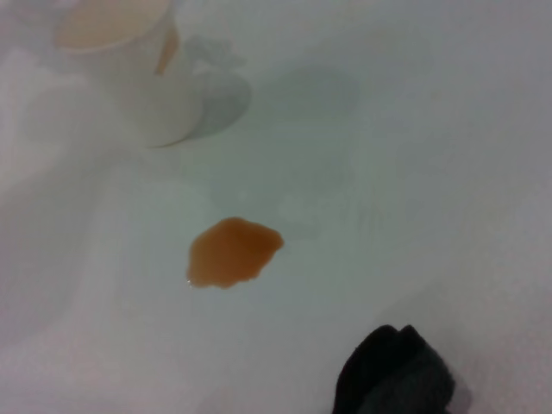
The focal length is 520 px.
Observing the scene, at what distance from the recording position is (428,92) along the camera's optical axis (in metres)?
0.307

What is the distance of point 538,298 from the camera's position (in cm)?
21.7

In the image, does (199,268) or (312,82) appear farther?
(312,82)

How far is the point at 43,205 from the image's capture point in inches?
13.00

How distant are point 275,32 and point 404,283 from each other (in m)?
0.230

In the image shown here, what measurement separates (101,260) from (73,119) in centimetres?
14.0

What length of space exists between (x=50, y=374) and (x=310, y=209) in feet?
0.494

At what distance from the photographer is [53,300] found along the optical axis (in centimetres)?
28.0

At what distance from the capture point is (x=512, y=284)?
22.4 cm

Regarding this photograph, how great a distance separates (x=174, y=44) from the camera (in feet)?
0.981

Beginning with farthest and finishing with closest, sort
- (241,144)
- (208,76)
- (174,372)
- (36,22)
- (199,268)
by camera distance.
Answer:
(36,22) → (208,76) → (241,144) → (199,268) → (174,372)

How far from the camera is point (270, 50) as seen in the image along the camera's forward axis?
374 mm

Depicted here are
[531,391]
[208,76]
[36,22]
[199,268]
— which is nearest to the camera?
[531,391]

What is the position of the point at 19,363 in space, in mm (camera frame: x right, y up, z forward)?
(-130, -77, 260)

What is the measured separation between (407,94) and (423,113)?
2.0 centimetres

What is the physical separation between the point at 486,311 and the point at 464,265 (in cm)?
2.4

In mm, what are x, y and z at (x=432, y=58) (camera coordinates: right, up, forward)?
(93, 93, 324)

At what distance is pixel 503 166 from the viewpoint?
0.859 ft

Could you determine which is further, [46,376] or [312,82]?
[312,82]

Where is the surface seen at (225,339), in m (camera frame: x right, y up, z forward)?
(-0.026, -0.060, 0.241)

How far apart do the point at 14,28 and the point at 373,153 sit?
400 mm

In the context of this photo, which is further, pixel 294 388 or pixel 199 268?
pixel 199 268

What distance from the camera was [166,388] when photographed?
0.764 feet
